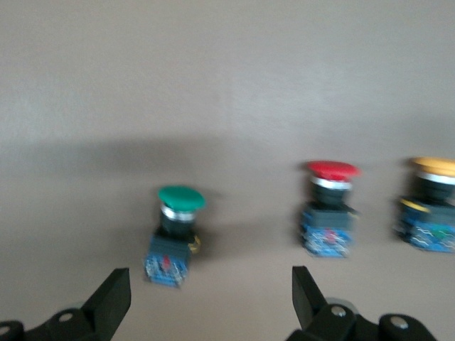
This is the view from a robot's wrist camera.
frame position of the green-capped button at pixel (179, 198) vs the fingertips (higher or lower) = higher
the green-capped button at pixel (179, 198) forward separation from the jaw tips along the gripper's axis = 5.7 centimetres
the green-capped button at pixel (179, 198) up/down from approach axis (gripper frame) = 3.2 centimetres up
